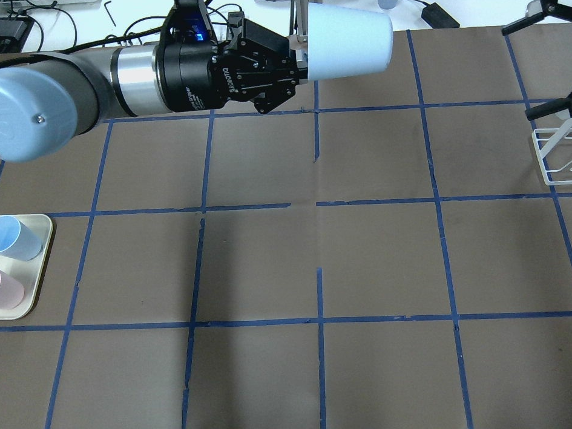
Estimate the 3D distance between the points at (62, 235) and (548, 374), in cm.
97.3
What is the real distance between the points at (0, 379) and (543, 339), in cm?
98.4
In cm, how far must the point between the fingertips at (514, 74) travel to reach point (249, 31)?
27.7
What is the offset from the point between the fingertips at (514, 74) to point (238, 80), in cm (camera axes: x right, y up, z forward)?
-29.2, 0.1, 2.2
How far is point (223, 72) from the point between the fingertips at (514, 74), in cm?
31.0
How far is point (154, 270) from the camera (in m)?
0.841
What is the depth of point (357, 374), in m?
0.742
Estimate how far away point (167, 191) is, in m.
0.915
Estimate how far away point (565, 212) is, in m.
0.847
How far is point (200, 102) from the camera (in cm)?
46.9
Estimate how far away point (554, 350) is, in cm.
74.5
